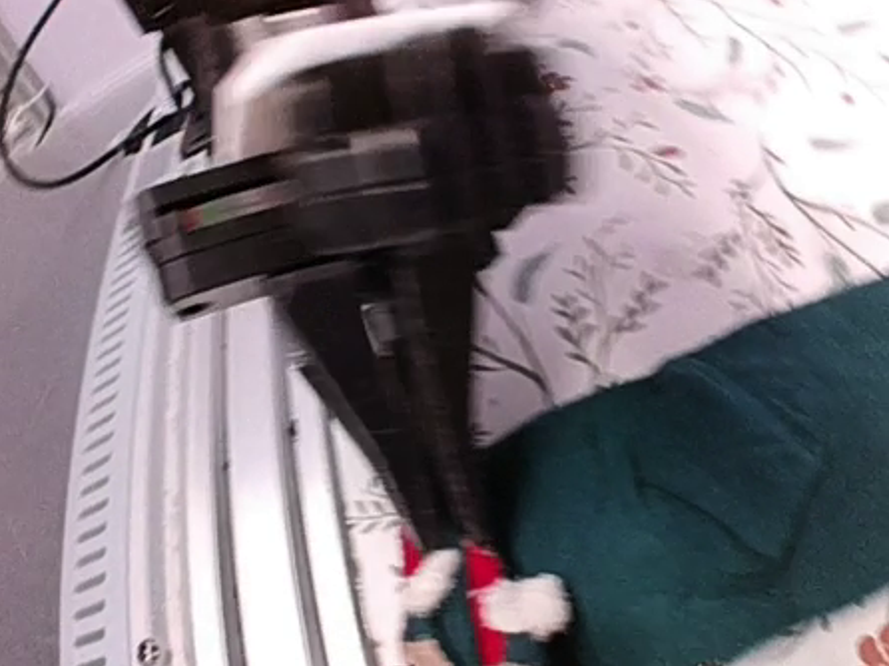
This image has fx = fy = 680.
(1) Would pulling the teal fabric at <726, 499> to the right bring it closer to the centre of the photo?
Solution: No.
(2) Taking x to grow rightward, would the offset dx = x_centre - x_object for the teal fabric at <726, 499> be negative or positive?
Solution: Negative.
